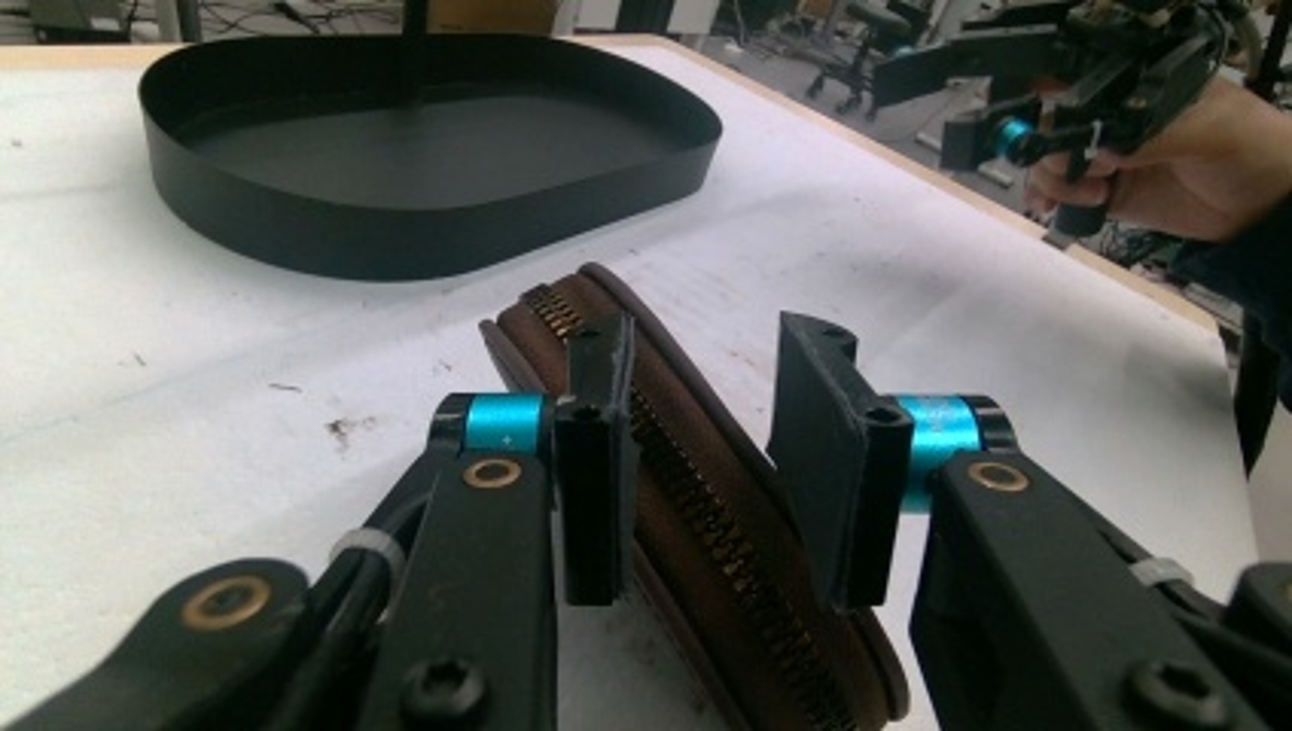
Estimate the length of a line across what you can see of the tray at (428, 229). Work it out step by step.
Real size ~ 24.6 cm
Edges: (150, 156), (711, 156)
Apparent size = 711 - 150 = 561 px
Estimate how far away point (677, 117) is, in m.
0.424
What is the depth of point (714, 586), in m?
0.106
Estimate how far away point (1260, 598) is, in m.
0.060
